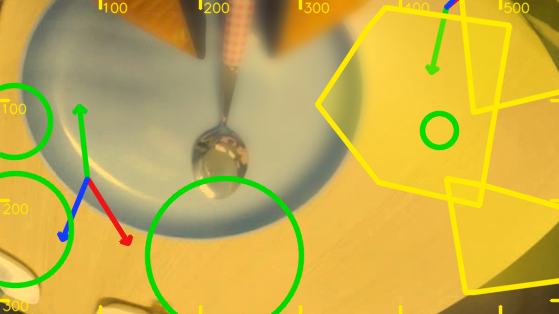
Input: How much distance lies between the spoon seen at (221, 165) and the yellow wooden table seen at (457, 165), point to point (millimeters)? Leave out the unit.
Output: 210
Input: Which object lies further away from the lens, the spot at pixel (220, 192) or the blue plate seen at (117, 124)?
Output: spot at pixel (220, 192)
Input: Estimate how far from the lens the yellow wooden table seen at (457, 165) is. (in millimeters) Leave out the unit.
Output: 247
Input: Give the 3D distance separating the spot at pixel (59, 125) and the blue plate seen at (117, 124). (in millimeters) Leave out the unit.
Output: 43
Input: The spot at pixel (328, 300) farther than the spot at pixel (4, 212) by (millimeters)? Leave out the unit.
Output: 125
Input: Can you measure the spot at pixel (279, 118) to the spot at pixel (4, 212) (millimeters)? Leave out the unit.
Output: 299
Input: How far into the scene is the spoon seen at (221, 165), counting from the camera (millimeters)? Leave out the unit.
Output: 198
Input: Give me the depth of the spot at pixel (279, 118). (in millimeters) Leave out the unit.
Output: 192
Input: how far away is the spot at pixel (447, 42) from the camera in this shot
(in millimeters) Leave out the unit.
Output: 187
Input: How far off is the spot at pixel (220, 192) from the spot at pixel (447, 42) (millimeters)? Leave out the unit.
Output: 213
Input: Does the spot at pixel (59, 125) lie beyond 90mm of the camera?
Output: yes
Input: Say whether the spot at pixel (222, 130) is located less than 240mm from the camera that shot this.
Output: yes
